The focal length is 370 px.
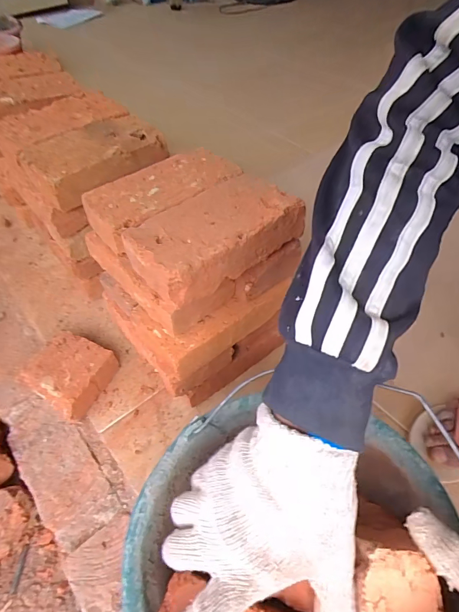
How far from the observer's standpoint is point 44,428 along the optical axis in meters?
0.506

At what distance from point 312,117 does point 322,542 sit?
1.196 metres

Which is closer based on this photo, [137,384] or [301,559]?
[301,559]

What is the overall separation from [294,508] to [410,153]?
0.213 meters

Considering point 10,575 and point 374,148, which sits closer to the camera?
point 374,148

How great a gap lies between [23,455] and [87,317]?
0.745 ft

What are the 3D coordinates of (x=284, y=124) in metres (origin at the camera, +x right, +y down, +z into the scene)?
(0.161, -0.538, 1.078)

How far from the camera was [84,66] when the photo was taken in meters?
1.128

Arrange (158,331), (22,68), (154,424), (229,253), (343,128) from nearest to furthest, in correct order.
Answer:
(229,253), (158,331), (154,424), (22,68), (343,128)

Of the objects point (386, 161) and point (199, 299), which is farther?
point (199, 299)

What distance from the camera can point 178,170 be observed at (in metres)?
0.469

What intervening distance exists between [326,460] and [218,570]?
0.102 m

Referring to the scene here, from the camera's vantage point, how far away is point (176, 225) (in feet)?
1.284

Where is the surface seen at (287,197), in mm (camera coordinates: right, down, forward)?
(67, -125, 420)

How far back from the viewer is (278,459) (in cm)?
22.1

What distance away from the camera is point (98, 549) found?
42.5cm

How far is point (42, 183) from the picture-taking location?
46.7 centimetres

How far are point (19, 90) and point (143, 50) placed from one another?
0.721 metres

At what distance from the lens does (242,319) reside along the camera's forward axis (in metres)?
0.448

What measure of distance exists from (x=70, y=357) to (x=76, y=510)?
0.196m

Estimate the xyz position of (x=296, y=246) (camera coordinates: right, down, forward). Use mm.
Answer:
(84, -75, 456)

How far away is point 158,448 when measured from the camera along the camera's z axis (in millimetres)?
491

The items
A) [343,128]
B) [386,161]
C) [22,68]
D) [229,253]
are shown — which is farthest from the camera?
[343,128]
